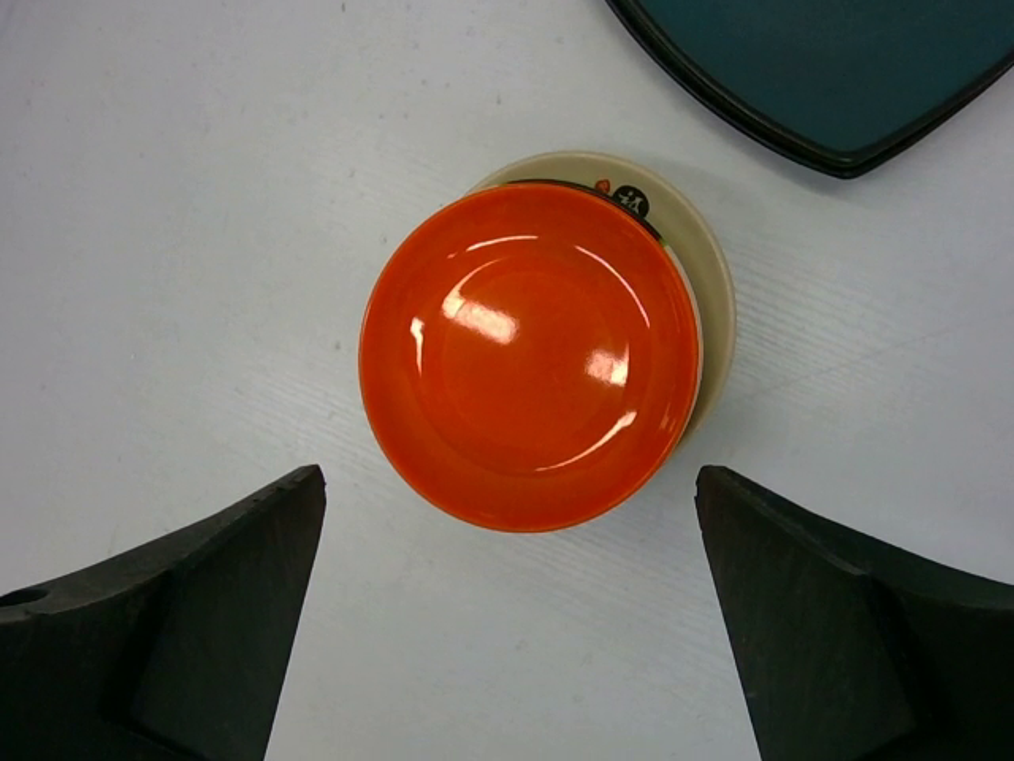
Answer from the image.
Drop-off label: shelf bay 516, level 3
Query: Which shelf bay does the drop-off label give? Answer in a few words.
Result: Shelf bay 516
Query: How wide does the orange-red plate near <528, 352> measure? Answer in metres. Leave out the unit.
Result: 0.147
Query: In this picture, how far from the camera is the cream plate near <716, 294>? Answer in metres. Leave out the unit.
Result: 0.253
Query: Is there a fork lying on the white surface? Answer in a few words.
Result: No, there isn't one.
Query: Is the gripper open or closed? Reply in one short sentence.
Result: The gripper is open.
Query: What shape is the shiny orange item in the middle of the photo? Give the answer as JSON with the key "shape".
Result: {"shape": "round"}
